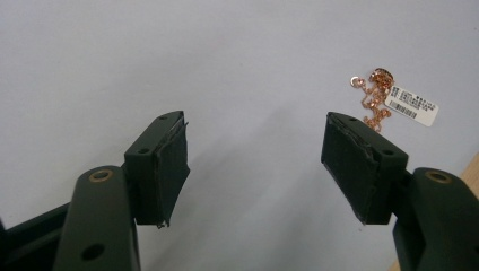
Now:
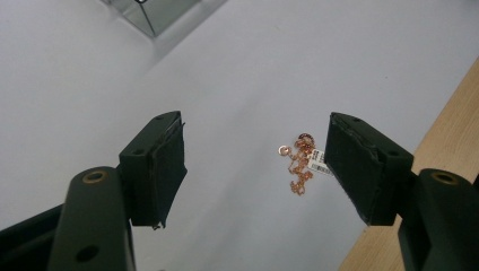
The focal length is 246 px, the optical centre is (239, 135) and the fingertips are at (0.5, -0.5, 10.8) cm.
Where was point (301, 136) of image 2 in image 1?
[376, 70]
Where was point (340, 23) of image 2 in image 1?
out of view
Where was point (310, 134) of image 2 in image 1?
[387, 70]
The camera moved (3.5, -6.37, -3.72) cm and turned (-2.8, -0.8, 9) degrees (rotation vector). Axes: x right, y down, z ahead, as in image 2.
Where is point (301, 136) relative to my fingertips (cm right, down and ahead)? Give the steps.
Match in image 1: (376, 70)
Lens distortion: small
Without the rotation = (376, 70) rotated by (2.8, 0.8, -9) degrees = (370, 35)
Disparity in y = 35 - 136 = -101 px
Pixels from centre = 35 - 135 = -100 px
Depth = (focal length * move down - pixels from centre * move ahead) / disparity = (246 * (-6.37) - (-100) * (-3.72)) / (-101) = (-1567.02 - 372) / (-101) = -1939.02 / (-101) = 19.2 cm
Right of the camera = (x - centre x) * depth / focal length = (301 - 239) * 19.2 / 246 = 4.8 cm
Down from the camera = (y - centre y) * depth / focal length = (136 - 135) * 19.2 / 246 = 0.1 cm
Offset = (right, down, depth) - fingertips = (4.8, 0.1, 19.2) - (0.5, -0.5, 10.8) = (4.3, 0.6, 8.4) cm
Is that point where the fingertips would close? no
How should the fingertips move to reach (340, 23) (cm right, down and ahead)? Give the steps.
Match in image 1: out of view, so can't triangulate
Depth: about 23.0 cm
Right of the camera = (x - centre x) * depth / focal length = (340 - 239) * 23.0 / 246 = 9.4 cm
Down from the camera = (y - centre y) * depth / focal length = (23 - 135) * 23.0 / 246 = -10.5 cm
Offset = (right, down, depth) - fingertips = (9.4, -10.5, 23.0) - (0.5, -0.5, 10.8) = (8.9, -10.0, 12.2) cm
Is that point where the fingertips would close? no
